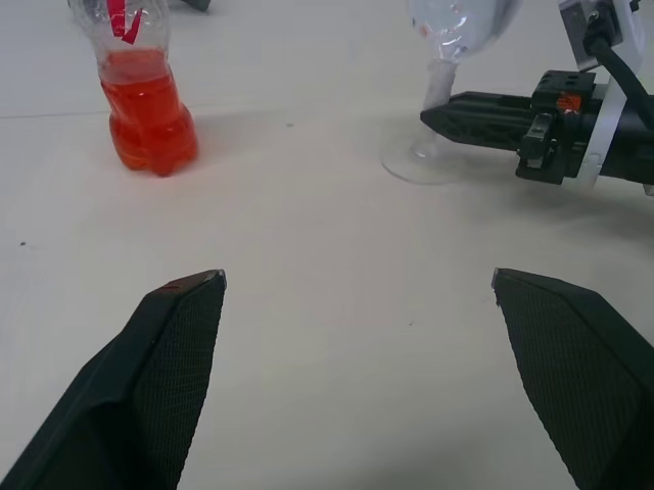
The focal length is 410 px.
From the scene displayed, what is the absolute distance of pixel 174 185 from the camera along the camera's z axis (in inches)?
11.36

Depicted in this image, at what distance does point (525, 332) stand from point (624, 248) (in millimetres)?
226

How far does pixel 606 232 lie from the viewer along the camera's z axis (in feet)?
0.880

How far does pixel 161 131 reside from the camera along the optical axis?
27.2cm

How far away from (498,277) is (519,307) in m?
0.014

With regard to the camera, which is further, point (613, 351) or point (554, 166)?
point (554, 166)

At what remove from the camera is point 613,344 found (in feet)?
0.212

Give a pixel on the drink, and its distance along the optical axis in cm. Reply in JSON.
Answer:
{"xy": [146, 117], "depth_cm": 26.0}

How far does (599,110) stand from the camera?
0.221 m

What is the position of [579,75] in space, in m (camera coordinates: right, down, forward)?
(0.150, -0.101, 0.240)

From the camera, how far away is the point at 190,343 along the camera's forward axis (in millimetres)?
78

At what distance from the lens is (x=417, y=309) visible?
0.730ft

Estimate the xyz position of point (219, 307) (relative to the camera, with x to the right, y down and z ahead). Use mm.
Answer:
(-27, 16, 100)

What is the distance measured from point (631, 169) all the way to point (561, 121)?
1.80 inches

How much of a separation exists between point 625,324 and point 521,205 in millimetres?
237

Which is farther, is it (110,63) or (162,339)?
(110,63)

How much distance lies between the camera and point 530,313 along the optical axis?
0.284ft

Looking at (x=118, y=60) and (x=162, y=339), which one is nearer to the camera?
(x=162, y=339)
